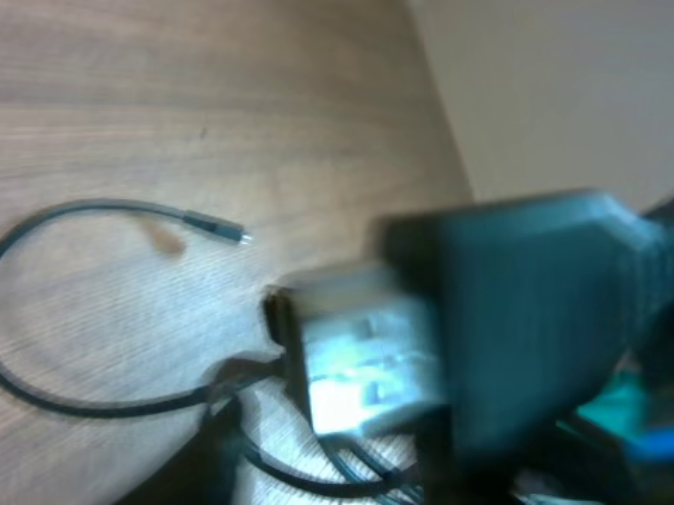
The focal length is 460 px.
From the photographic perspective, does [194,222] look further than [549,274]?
Yes

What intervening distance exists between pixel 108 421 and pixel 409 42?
74.9cm

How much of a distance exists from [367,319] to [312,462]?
317mm

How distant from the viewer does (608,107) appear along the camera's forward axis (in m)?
0.741

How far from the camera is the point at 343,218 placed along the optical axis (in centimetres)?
47.8

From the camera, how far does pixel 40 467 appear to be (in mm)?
209

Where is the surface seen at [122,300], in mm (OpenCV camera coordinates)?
(-124, 28, 261)

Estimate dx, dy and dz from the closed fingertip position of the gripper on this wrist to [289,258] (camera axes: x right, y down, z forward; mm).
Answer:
(-39, -29, 297)

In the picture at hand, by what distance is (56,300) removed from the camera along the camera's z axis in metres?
0.233

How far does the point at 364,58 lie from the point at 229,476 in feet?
2.058

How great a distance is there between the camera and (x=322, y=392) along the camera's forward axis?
78mm

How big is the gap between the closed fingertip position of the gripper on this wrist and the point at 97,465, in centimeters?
19.5

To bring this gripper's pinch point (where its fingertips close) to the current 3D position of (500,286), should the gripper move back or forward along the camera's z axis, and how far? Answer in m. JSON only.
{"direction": "back", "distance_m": 0.018}

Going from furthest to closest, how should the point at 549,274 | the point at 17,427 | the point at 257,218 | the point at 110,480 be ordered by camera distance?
1. the point at 257,218
2. the point at 110,480
3. the point at 17,427
4. the point at 549,274

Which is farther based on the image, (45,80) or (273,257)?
(273,257)

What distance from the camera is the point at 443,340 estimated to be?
3.15 inches

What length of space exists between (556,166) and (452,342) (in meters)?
0.818

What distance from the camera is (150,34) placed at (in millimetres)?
326

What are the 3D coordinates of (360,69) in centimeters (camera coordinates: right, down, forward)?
(3.0, -24.1, 59.8)

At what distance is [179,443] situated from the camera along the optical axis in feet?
0.881

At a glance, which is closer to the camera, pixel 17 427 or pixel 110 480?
pixel 17 427

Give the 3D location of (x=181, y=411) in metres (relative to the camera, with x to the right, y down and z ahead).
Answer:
(-0.094, 0.097, 0.275)

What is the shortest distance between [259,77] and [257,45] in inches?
1.42

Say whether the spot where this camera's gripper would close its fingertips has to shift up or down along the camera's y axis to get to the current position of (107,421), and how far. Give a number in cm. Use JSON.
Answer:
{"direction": "down", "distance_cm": 5.6}

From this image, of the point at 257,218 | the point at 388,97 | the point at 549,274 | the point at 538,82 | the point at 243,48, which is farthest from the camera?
the point at 538,82

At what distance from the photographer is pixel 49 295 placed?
0.758 ft

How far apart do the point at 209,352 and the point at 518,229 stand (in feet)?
0.859
